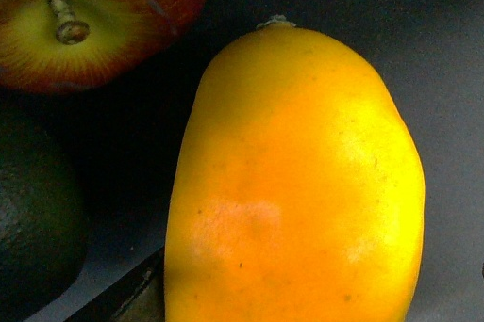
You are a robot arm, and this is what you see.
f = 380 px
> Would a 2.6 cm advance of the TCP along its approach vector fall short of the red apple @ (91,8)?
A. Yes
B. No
B
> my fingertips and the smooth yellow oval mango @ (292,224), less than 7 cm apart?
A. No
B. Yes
B
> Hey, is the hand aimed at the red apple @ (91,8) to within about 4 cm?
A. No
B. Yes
A
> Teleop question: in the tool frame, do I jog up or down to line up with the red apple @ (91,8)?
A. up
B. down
A
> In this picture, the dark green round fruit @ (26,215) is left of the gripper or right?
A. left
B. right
A
